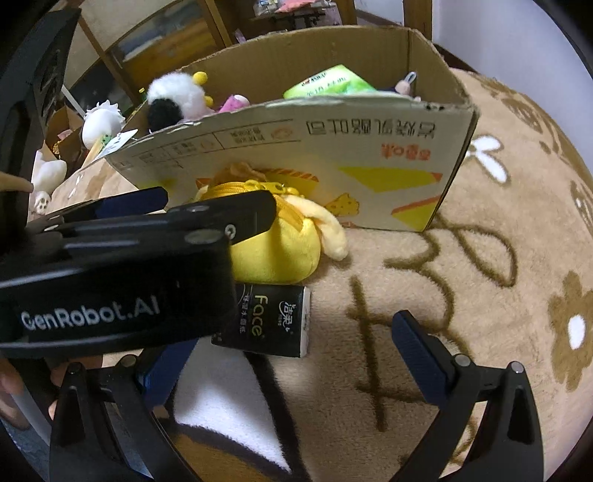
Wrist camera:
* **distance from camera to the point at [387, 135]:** 0.083 metres.
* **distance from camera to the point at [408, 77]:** 0.136 metres.
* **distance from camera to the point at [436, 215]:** 0.153 metres.
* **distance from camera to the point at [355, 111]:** 0.075 metres.
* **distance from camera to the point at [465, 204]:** 0.147 metres.
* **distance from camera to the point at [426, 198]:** 0.118 metres.
